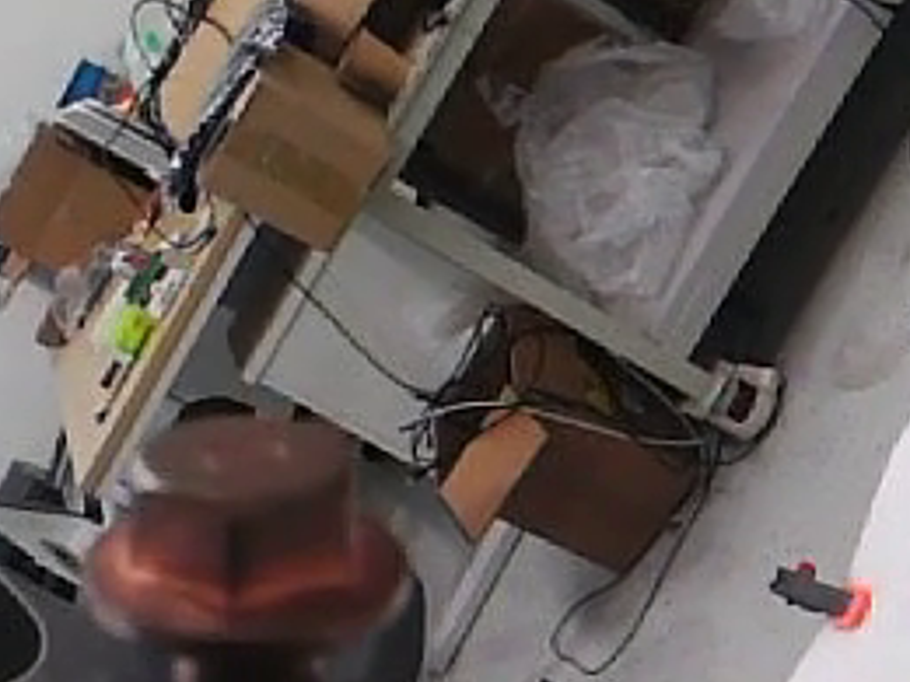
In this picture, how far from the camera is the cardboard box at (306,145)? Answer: 217.9 cm
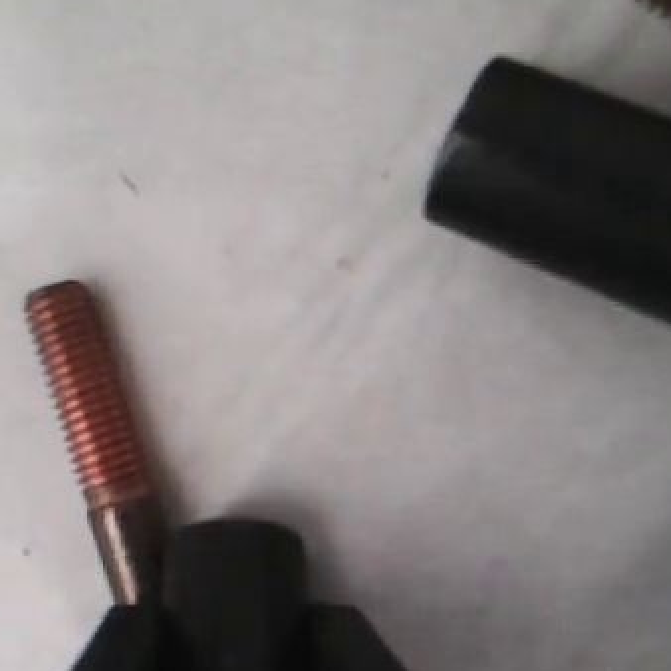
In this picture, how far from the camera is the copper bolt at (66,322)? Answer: 11.1 cm
